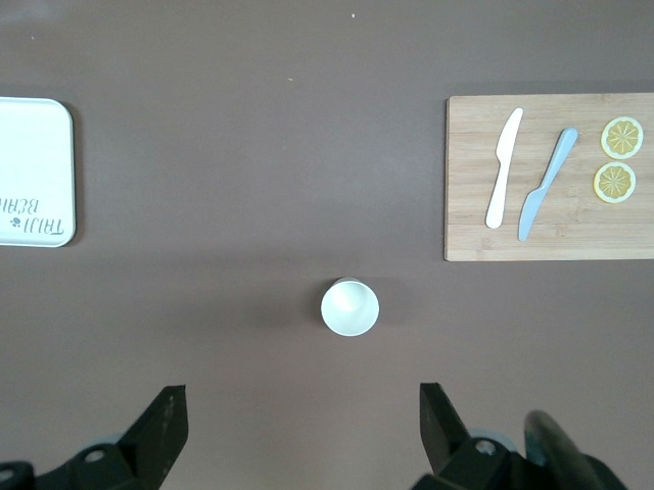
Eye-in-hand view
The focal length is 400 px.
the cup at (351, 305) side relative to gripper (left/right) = right
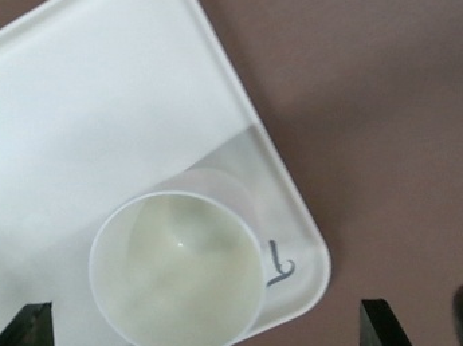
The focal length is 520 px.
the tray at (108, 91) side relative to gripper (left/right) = left
